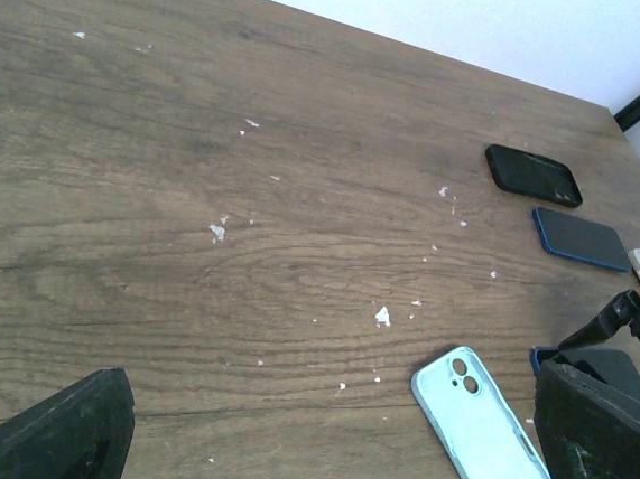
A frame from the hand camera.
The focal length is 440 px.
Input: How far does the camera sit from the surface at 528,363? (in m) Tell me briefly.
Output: The distance from the camera to the surface at 528,363 is 0.434 m.
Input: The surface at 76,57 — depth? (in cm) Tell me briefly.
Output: The surface at 76,57 has a depth from the camera of 41.3 cm.
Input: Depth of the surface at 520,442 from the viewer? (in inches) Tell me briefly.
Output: From the lens, the surface at 520,442 is about 15.0 in away.
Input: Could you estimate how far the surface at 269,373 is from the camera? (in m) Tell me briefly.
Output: The range from the camera to the surface at 269,373 is 0.333 m.
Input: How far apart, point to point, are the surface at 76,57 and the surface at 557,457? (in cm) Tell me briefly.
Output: As the crow flies, the surface at 76,57 to the surface at 557,457 is 47.9 cm.
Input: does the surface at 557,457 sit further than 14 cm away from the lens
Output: No.
